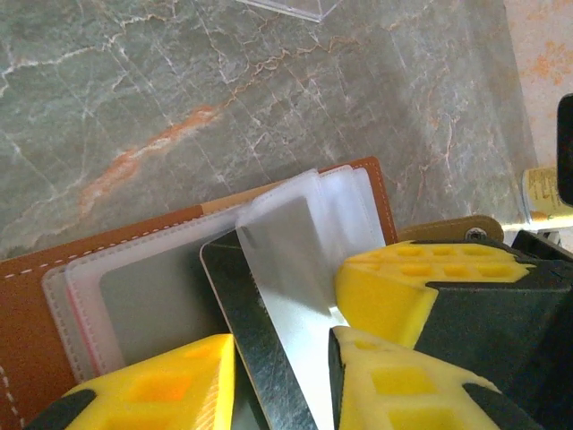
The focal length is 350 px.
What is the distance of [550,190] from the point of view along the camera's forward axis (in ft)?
1.28

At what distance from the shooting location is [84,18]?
92 mm

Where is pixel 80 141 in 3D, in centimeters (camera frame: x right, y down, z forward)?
(-5.1, -1.9, 8.8)

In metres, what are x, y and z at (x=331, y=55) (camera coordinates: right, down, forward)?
(0.024, -0.078, 0.170)

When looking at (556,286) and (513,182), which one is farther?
(513,182)

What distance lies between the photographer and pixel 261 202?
113mm

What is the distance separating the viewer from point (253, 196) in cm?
12.4

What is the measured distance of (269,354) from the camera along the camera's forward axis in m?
0.10

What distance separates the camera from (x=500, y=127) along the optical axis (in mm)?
373

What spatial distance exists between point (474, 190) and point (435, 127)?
0.08 metres

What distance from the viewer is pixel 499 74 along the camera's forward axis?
0.40 meters

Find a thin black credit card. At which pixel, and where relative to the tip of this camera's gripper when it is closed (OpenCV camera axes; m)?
[235, 296], offset (-0.014, -0.012, 0.006)

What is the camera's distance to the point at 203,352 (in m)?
0.08

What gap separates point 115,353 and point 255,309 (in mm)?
38

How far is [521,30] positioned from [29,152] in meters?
0.64

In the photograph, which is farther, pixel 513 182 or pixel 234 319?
pixel 513 182

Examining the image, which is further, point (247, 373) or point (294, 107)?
point (294, 107)

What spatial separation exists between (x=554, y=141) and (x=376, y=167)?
49.0 centimetres
